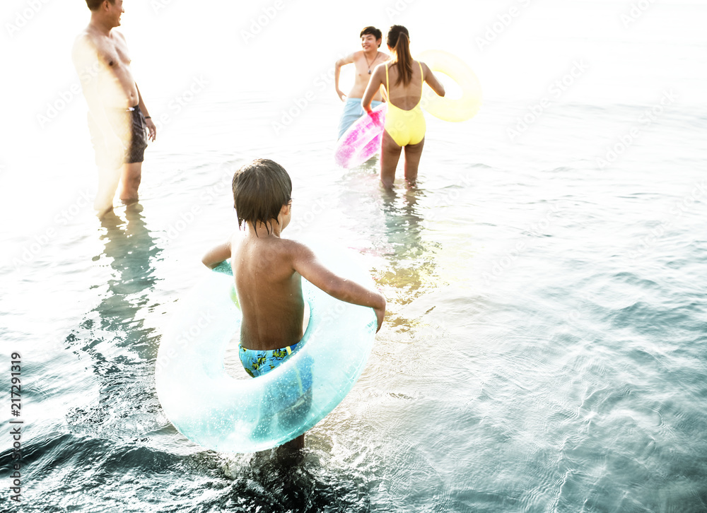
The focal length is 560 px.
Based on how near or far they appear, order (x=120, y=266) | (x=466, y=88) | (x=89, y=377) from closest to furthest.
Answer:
(x=89, y=377), (x=120, y=266), (x=466, y=88)

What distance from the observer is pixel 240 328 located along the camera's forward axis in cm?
258

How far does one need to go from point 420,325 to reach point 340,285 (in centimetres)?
172

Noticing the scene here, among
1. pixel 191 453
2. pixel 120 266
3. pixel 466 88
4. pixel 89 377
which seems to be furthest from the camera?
pixel 466 88

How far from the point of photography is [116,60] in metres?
4.83

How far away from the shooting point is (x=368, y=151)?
6.32m

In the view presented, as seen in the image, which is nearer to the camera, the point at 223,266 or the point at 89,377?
the point at 223,266

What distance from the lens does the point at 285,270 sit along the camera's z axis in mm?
2270

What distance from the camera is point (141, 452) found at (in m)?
2.67

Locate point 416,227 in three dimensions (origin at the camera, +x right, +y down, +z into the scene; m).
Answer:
(0.59, -0.28, 5.30)

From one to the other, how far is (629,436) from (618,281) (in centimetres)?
177

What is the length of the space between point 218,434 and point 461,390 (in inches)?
57.4

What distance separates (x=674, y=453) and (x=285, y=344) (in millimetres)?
1971

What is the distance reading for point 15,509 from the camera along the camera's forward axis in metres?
2.37

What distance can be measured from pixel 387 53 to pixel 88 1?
3.63 meters

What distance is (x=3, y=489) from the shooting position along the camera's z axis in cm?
247

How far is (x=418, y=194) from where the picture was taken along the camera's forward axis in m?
6.12

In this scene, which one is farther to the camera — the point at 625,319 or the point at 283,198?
the point at 625,319

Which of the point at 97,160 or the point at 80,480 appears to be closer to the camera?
the point at 80,480

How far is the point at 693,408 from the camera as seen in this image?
3008 mm

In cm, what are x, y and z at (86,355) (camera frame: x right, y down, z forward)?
(-163, 61, 341)

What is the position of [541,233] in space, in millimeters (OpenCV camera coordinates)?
(1752, -214, 5184)

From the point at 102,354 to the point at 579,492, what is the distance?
8.99 feet
